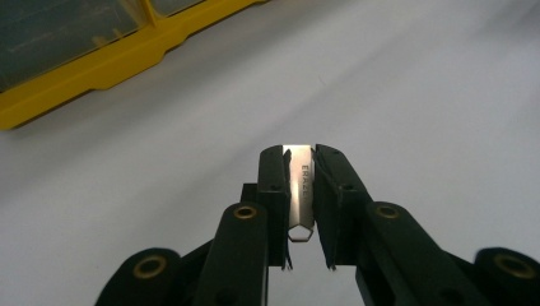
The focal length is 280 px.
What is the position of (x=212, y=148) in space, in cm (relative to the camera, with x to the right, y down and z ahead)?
(-4.2, -0.3, 20.0)

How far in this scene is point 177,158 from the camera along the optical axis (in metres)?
0.195

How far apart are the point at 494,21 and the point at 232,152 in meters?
0.304

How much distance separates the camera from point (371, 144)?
20.9 centimetres

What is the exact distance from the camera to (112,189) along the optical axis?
0.600 feet

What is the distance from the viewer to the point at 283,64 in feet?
0.791

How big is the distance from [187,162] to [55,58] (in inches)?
4.59

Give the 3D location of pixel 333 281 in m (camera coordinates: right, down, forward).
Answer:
(0.038, 0.077, 0.165)

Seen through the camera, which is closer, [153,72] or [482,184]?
[482,184]

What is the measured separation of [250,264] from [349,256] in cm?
3.7

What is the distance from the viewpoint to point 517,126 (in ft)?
0.736

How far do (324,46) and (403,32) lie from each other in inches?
3.31

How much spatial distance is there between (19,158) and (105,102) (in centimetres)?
6.6

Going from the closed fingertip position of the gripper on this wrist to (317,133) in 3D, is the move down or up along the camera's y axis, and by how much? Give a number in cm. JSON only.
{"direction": "up", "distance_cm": 2.3}

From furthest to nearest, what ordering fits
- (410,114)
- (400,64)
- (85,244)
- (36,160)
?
(400,64) → (410,114) → (36,160) → (85,244)

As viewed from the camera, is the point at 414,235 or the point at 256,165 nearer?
the point at 414,235

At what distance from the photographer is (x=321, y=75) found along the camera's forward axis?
237 mm

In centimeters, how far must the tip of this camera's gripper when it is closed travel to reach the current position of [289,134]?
9.9

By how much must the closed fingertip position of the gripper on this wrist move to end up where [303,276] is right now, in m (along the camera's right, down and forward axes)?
(0.011, 0.066, 0.052)

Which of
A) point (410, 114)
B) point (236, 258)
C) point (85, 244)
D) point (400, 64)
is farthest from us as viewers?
point (400, 64)

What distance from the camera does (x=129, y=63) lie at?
0.214 metres

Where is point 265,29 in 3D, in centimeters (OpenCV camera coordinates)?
(-0.4, -11.6, 26.0)

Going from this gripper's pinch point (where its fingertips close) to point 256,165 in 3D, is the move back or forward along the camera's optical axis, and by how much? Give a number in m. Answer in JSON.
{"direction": "forward", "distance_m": 0.083}

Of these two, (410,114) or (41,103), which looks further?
(410,114)

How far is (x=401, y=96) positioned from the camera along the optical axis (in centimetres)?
23.3

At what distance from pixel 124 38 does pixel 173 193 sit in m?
0.127

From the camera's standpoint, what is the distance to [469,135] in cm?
21.8
